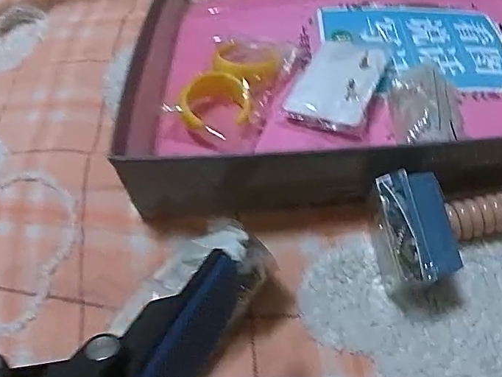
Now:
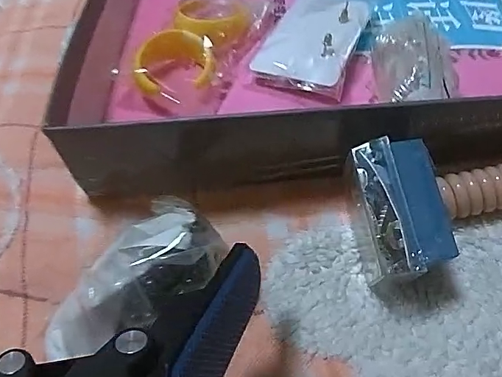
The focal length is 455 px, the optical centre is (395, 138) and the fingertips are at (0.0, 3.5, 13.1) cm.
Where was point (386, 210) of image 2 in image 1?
[404, 230]
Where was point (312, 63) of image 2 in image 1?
[338, 106]
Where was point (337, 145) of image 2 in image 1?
[360, 177]
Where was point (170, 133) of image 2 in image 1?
[218, 165]
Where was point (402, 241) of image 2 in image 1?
[417, 256]
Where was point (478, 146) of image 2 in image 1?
[480, 178]
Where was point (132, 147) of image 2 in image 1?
[182, 175]
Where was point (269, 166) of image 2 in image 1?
[302, 193]
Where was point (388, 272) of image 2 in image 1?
[405, 281]
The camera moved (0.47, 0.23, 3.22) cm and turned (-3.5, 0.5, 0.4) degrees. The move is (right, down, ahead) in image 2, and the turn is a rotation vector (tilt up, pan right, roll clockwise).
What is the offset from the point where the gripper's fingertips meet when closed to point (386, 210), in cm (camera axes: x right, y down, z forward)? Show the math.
In image 1: (404, 230)
Lens distortion: small
Without the rotation = (404, 230) rotated by (3.5, -0.5, -0.4) degrees = (400, 201)
Parallax in x = 400 − 386 = 14 px
Pixels from centre = 400 − 395 = 5 px
Depth = (focal length × move right − pixels from centre × move ahead) / parallax = (455 × 0.47 − 5 × 3.22) / 14 = (213.85 − 16.1) / 14 = 197.75 / 14 = 14.1 cm
Right of the camera = (x − centre x) × depth / focal length = (386 − 395) × 14.1 / 455 = -0.3 cm
Down from the camera = (y − centre y) × depth / focal length = (210 − 138) × 14.1 / 455 = 2.2 cm
Offset = (right, down, depth) − fingertips = (-0.3, 2.2, 14.1) − (0.0, 3.5, 13.1) = (-0.3, -1.3, 1.0) cm
If I closed now, would that point be between the fingertips? maybe
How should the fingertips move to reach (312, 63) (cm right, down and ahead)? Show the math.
In image 1: (338, 106)
Lens distortion: small
Without the rotation = (338, 106) rotated by (3.5, -0.5, -0.4) degrees = (333, 78)
Parallax in x = 333 − 312 = 21 px
Pixels from centre = 333 − 395 = -62 px
Depth = (focal length × move right − pixels from centre × move ahead) / parallax = (455 × 0.47 − (-62) × 3.22) / 21 = (213.85 − (-199.64)) / 21 = 413.49 / 21 = 19.7 cm
Right of the camera = (x − centre x) × depth / focal length = (312 − 395) × 19.7 / 455 = -3.6 cm
Down from the camera = (y − centre y) × depth / focal length = (63 − 138) × 19.7 / 455 = -3.2 cm
Offset = (right, down, depth) − fingertips = (-3.6, -3.2, 19.7) − (0.0, 3.5, 13.1) = (-3.6, -6.7, 6.6) cm
If I closed now, would that point be between the fingertips? no
